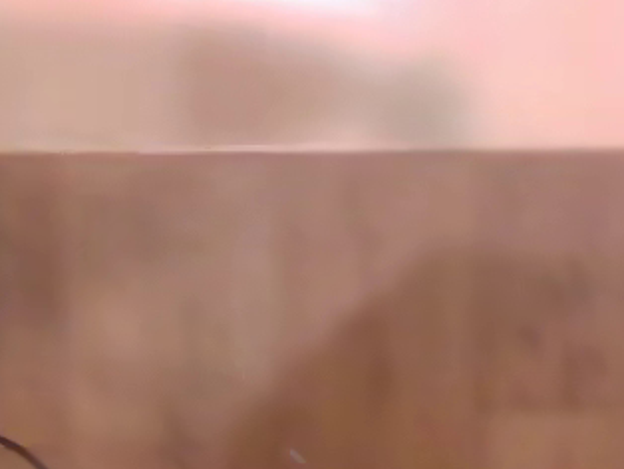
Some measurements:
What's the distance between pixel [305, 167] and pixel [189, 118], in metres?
0.036 m

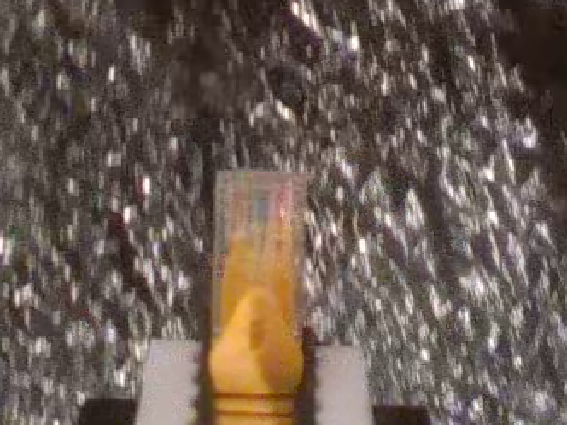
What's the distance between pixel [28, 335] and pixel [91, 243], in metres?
0.025 m

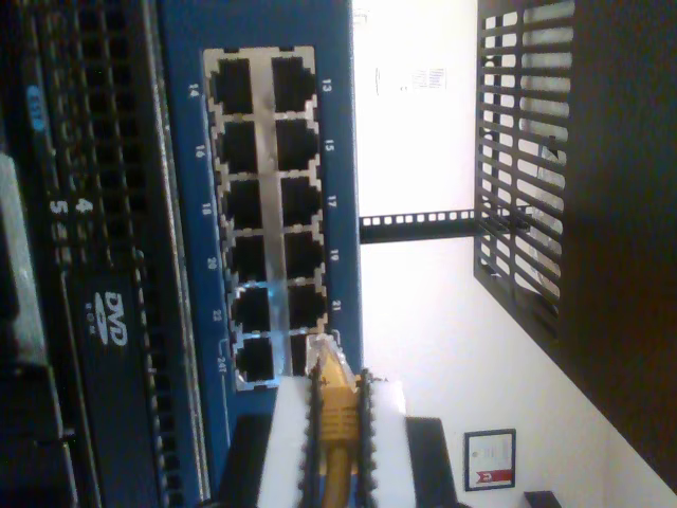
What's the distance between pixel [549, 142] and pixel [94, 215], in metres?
0.333 m

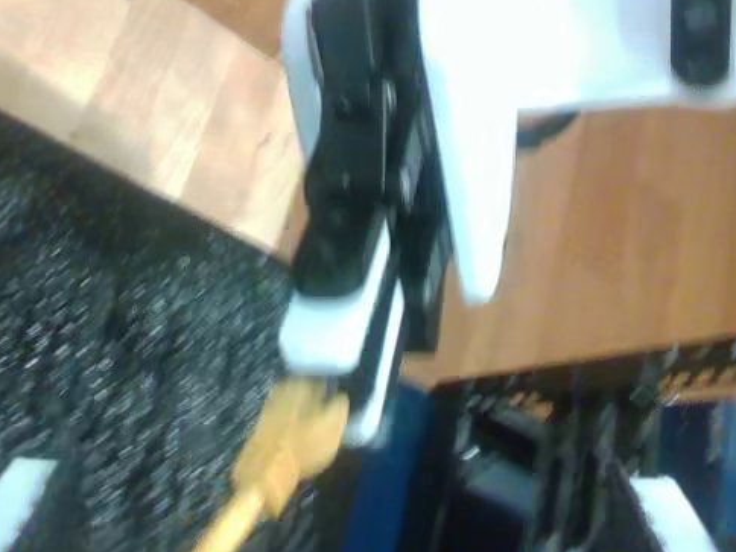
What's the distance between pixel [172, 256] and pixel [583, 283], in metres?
1.640 m

